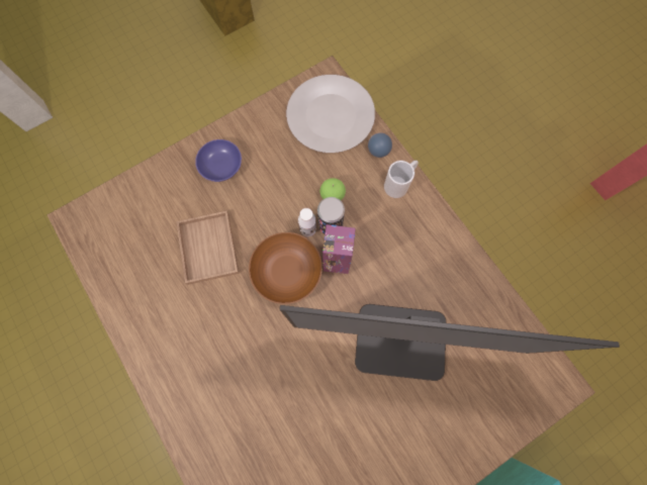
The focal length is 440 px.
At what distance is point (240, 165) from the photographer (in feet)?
3.940

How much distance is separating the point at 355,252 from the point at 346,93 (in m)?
0.477

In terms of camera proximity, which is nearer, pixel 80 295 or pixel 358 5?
pixel 80 295

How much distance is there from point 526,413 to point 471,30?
211.2cm

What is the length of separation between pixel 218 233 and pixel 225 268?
97 mm

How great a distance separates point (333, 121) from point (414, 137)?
109.1 centimetres

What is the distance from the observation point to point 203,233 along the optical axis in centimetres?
118.2

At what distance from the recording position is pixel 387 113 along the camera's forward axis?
7.515 ft

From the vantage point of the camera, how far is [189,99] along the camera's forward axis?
2322mm

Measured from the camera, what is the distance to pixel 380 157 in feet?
3.980

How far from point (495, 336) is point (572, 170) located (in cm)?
183.9

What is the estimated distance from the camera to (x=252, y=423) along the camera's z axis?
1.055 meters

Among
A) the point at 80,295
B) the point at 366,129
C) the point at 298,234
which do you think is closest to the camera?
the point at 298,234

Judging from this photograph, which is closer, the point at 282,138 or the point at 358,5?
the point at 282,138

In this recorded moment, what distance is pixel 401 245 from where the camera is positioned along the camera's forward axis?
117.3 centimetres

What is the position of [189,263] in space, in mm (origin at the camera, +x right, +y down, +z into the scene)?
(-352, 54, 1161)

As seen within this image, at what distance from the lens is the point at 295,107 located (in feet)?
4.174

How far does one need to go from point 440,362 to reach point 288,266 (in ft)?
1.472

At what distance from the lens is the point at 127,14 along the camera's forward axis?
8.114 ft

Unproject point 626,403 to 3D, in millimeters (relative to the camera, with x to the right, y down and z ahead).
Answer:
(1302, 693, 1899)

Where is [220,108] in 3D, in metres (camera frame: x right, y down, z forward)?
(-0.536, -0.700, 2.306)

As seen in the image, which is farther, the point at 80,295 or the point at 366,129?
the point at 80,295

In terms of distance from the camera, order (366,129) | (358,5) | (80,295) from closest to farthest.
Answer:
(366,129) < (80,295) < (358,5)
